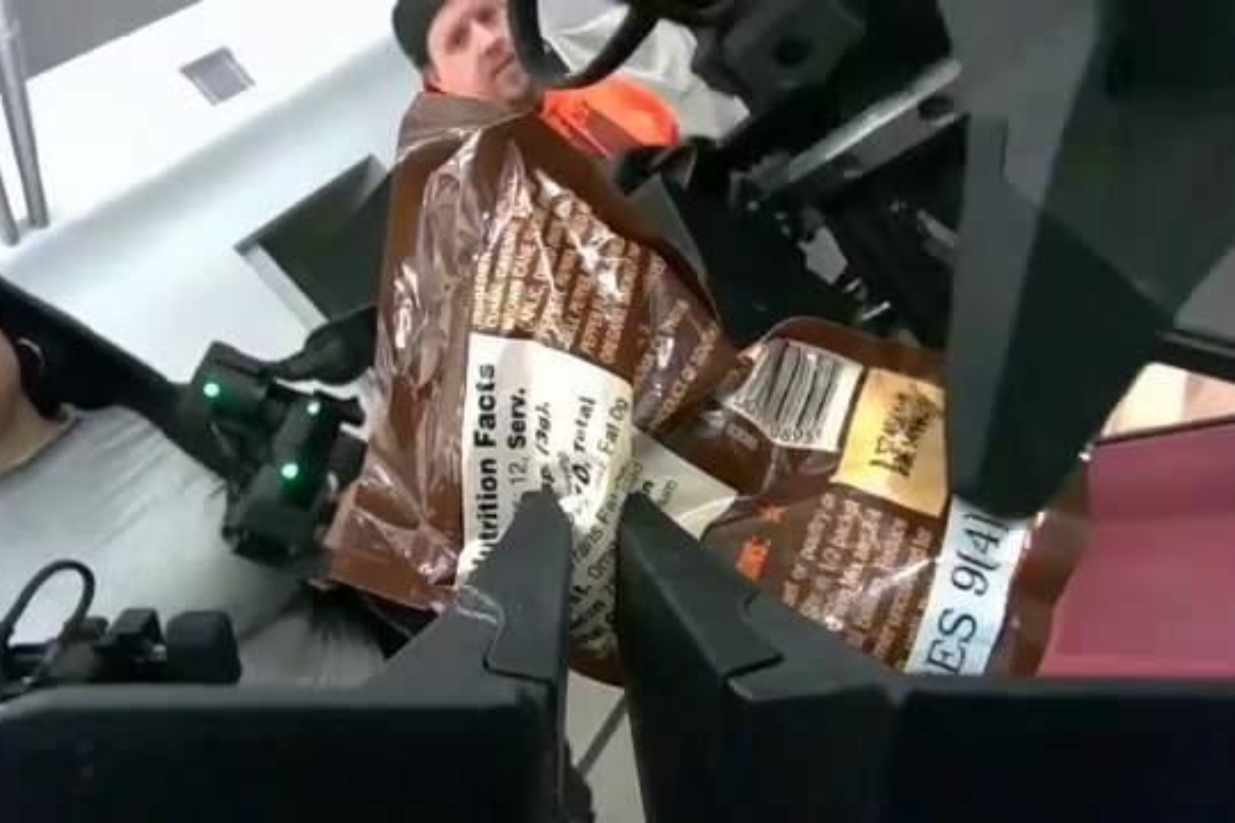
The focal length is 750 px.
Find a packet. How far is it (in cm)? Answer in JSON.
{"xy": [566, 380], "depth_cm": 10.3}
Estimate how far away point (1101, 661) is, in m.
0.469
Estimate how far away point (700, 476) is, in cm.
10.8
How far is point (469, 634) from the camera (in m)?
0.066
